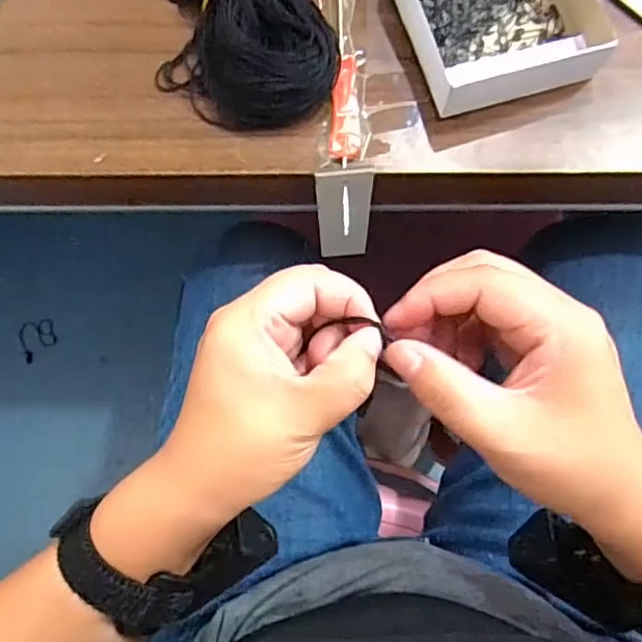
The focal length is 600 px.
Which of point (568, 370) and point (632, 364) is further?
point (632, 364)

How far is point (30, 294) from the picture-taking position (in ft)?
3.58

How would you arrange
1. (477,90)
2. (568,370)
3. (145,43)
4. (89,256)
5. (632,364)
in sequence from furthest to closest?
1. (89,256)
2. (632,364)
3. (145,43)
4. (477,90)
5. (568,370)

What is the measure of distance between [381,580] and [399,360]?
185 millimetres

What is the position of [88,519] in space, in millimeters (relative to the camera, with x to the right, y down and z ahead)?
(-103, 89, 269)

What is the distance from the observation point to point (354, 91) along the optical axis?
0.35 m

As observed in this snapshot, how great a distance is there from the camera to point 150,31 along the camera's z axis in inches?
14.40

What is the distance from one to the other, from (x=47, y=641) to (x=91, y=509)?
0.179ft

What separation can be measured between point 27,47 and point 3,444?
36.52 inches

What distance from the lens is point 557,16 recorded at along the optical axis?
14.05 inches

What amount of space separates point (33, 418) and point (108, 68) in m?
0.92

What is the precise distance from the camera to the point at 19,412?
43.62 inches

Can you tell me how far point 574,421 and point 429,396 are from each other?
0.06m

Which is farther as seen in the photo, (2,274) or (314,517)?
(2,274)

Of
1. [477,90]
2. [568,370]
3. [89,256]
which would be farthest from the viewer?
[89,256]

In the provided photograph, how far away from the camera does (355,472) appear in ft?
1.59

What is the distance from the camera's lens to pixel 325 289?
0.819 ft

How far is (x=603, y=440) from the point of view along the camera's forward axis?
9.07 inches

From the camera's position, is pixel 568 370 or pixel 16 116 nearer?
pixel 568 370

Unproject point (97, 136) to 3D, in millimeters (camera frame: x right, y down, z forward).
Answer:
(-128, -105, 345)

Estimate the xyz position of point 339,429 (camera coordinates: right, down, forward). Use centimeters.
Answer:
(1.4, 8.6, 47.7)

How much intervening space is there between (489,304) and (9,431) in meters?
1.10

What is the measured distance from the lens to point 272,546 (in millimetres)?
325
